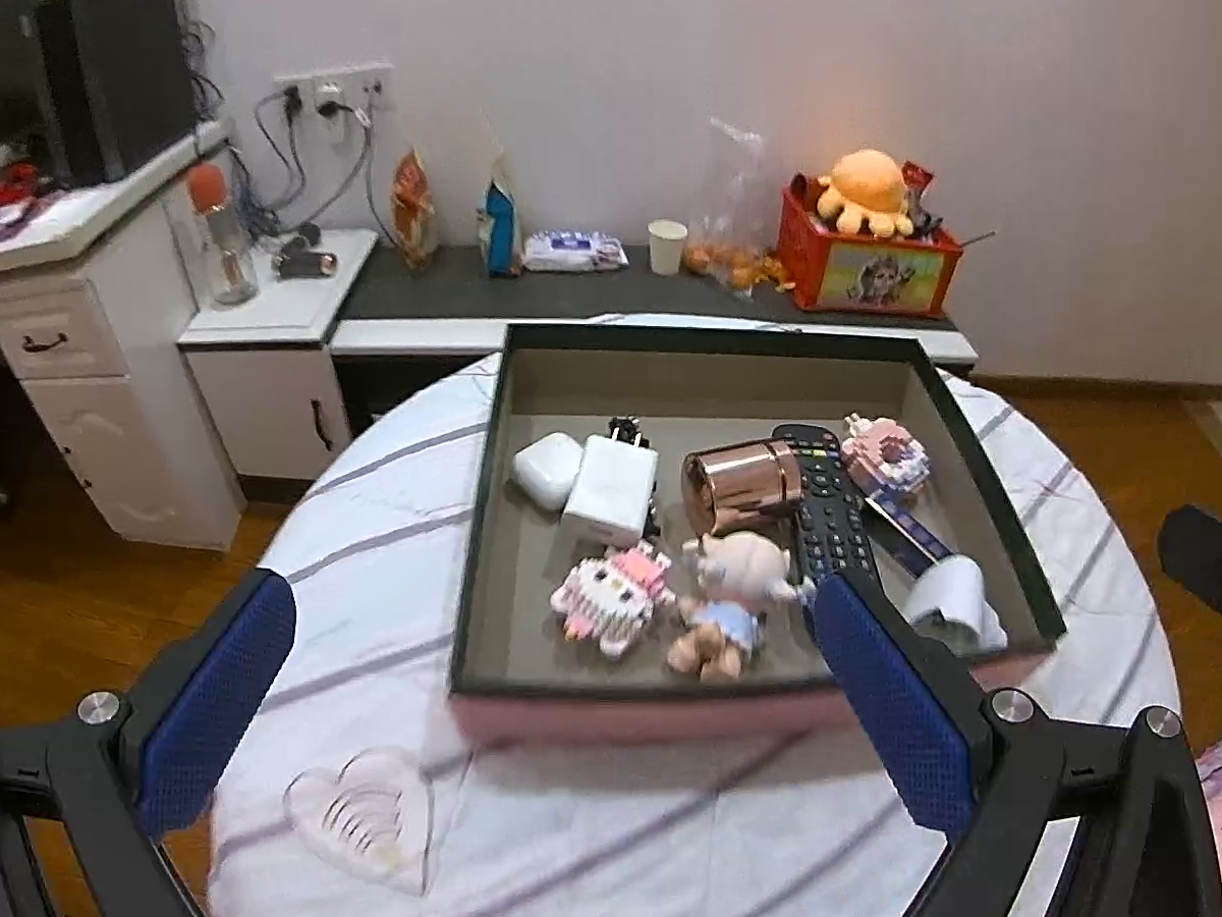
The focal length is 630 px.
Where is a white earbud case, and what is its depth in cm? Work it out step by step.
Position in the image: (547, 468)
Edges: (530, 500), (561, 432)
Apparent size = √((561 − 530)² + (500 − 432)²) = 75 px
Actual size ≈ 4.3 cm
Distance from the camera = focal length × actual size / apparent size = 630 × 4.3 / 75 = 36.1 cm
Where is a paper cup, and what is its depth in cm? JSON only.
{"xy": [667, 247], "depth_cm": 113.9}
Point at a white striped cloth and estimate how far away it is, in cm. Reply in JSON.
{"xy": [565, 873], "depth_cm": 19.5}
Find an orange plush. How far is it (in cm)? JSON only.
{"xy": [867, 186], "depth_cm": 97.7}
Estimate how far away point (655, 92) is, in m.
1.067
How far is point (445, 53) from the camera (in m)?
1.033
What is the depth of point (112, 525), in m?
1.105
